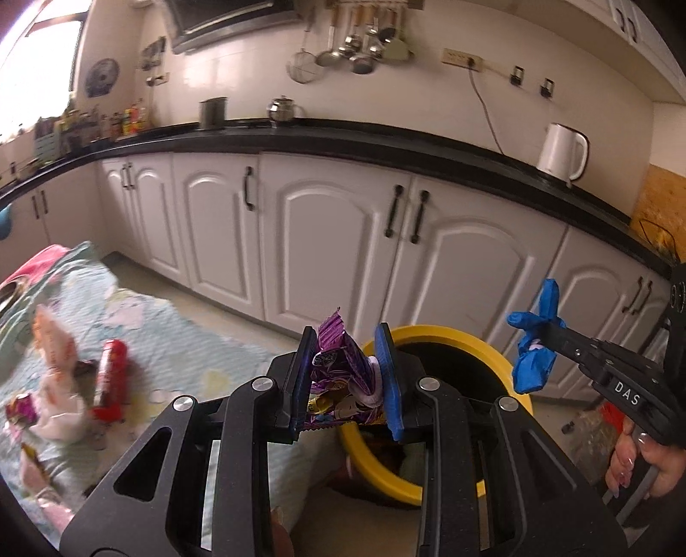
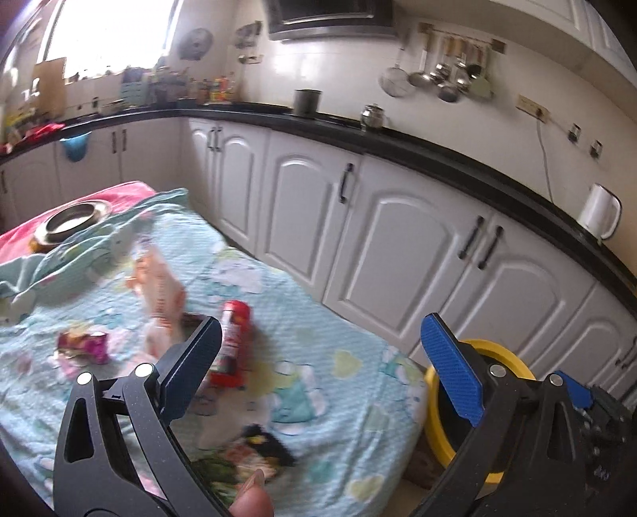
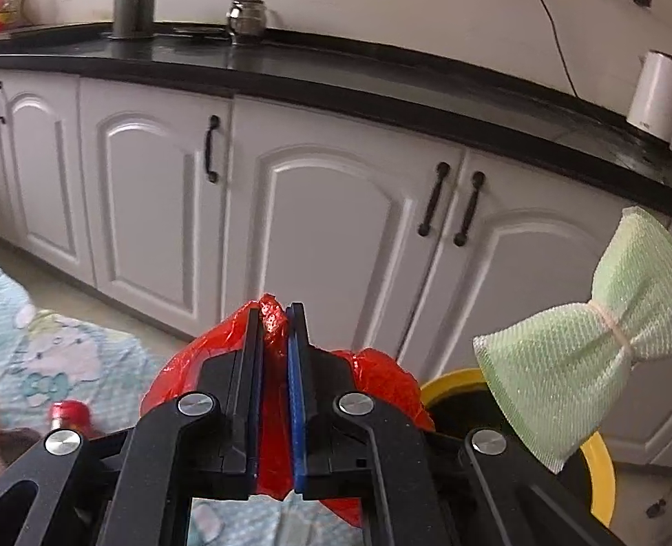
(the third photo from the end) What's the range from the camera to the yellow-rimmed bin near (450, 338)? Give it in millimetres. 383mm
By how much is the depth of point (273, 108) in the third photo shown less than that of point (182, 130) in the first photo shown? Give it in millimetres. 291mm
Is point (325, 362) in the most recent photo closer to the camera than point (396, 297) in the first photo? yes
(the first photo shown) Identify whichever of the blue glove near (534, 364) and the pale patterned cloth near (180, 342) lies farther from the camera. the pale patterned cloth
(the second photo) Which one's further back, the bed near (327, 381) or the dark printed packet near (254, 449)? the bed
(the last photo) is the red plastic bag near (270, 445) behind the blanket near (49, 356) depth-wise no
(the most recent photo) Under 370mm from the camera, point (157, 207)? no
